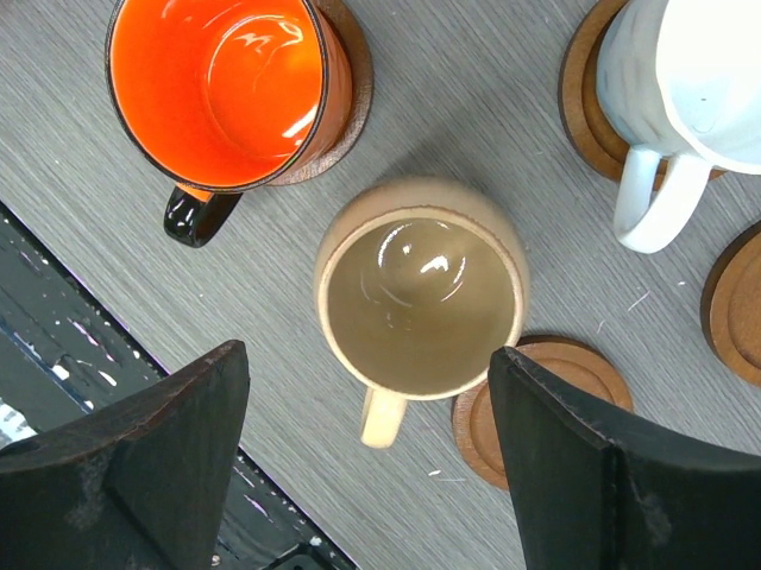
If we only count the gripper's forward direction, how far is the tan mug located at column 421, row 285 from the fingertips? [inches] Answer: The tan mug located at column 421, row 285: 4.4 in.
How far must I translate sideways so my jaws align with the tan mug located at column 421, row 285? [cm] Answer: 2.9 cm right.
